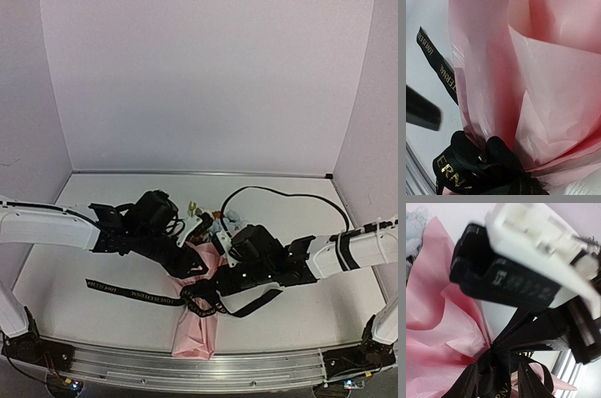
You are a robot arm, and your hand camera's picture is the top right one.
left or right the pink paper seen at column 581, row 84: Right.
the pink paper seen at column 581, row 84 depth estimate: 2.6 inches.
